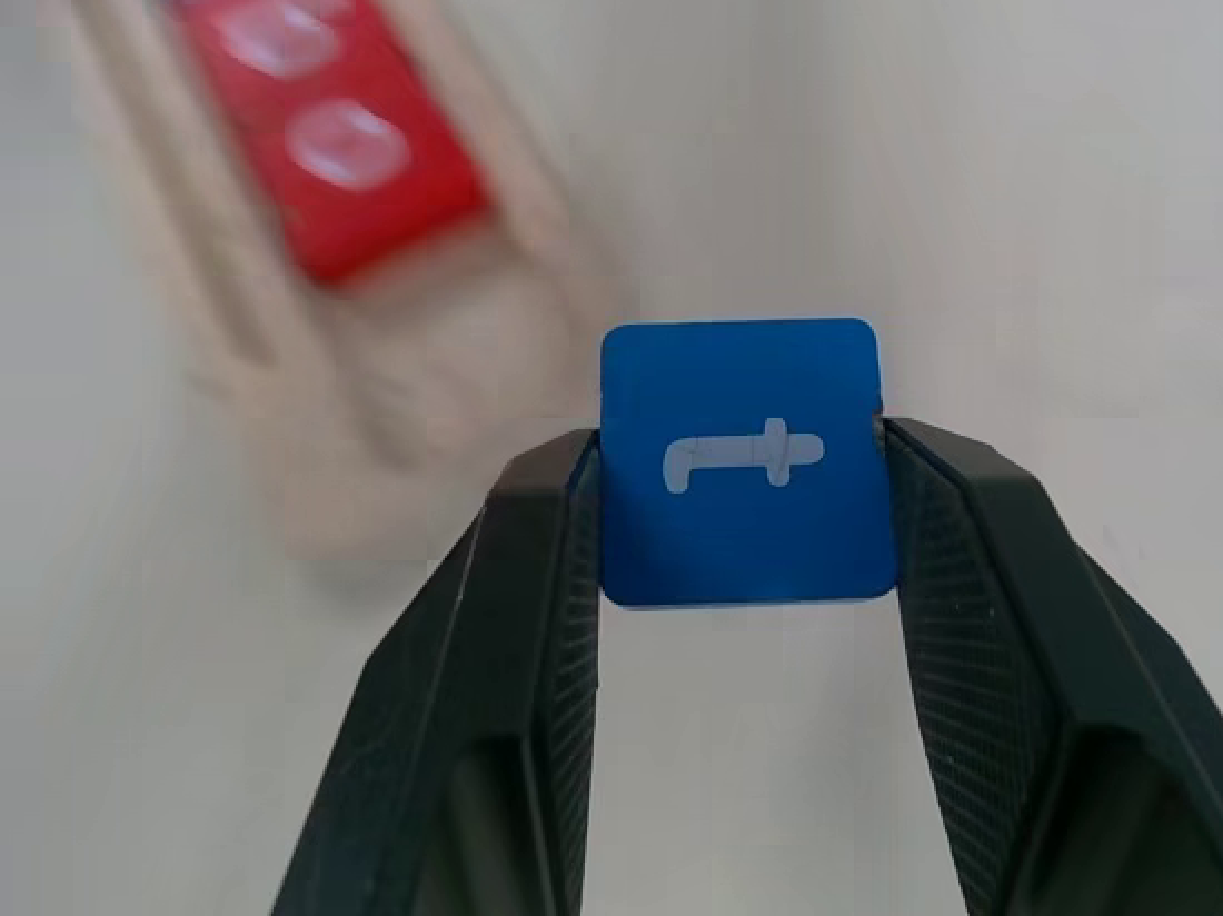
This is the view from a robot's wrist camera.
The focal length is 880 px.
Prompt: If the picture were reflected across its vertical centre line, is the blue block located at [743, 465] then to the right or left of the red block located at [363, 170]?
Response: left

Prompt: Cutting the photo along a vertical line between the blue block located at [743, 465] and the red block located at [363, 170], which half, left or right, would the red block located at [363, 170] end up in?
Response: left

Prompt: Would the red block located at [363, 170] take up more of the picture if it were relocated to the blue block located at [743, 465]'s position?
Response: yes

